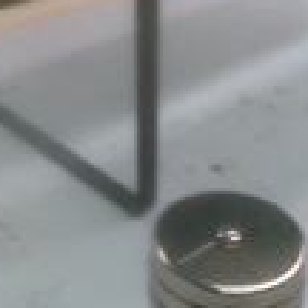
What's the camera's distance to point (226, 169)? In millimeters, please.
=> 331 millimeters.
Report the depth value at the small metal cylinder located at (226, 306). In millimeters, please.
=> 155 millimeters.
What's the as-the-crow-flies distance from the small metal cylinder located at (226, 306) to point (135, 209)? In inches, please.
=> 5.8 inches.
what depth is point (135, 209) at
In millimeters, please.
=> 300 millimeters.
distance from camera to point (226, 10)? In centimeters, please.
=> 53.2 centimeters.
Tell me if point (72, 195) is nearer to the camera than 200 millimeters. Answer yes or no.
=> No.
